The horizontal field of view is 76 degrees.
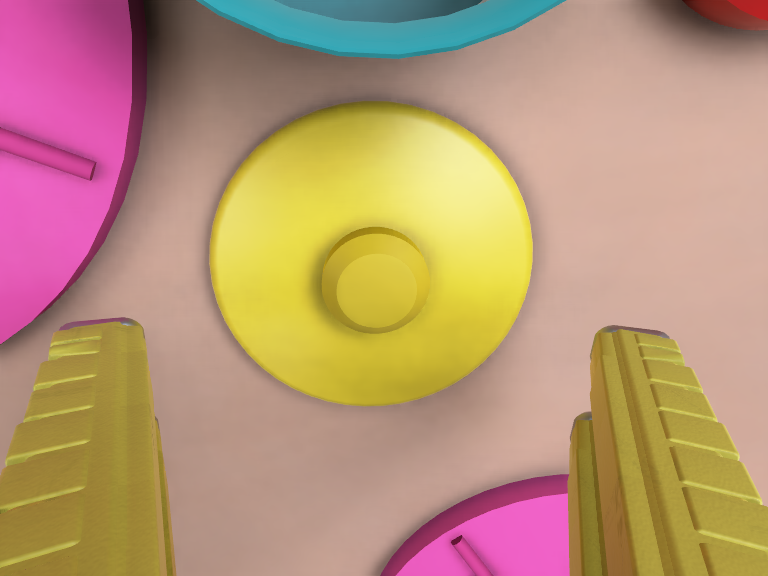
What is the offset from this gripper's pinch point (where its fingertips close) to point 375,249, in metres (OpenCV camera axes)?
(0.000, -0.041, 0.009)

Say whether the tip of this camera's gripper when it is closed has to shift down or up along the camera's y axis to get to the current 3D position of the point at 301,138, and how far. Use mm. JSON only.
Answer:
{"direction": "up", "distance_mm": 75}

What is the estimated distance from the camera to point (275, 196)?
6.16 inches

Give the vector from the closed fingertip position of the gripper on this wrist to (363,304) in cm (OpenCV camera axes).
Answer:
(-0.4, -2.3, 1.4)

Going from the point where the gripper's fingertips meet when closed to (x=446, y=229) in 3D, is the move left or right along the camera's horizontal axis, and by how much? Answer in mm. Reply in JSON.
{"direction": "right", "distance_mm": 24}

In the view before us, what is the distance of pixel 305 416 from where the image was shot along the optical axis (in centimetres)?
20.0

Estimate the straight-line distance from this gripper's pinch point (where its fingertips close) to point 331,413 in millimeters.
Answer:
64

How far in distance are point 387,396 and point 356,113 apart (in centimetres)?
10.4

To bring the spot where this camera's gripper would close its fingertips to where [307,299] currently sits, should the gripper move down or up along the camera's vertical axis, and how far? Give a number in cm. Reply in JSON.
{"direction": "up", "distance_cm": 2.5}

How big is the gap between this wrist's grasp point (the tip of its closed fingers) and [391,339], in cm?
3.7

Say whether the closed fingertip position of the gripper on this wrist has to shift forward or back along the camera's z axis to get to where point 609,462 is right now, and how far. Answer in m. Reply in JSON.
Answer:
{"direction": "back", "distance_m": 0.051}

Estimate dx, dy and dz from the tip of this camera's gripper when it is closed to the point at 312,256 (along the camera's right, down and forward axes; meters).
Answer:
(-0.021, -0.039, 0.021)

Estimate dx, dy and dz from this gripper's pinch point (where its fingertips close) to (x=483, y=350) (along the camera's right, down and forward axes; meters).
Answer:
(0.040, -0.005, 0.040)

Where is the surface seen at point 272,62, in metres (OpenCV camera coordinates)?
(-0.034, -0.069, 0.148)

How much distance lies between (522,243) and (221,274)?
103mm

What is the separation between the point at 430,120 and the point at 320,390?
0.344 feet

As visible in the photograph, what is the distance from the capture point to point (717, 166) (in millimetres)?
170

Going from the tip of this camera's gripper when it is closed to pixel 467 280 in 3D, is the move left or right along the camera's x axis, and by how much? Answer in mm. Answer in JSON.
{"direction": "right", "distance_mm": 32}

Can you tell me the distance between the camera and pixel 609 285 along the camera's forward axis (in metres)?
0.186

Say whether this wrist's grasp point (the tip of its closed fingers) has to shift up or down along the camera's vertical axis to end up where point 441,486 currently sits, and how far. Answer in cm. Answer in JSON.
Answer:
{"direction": "down", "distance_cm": 6.1}
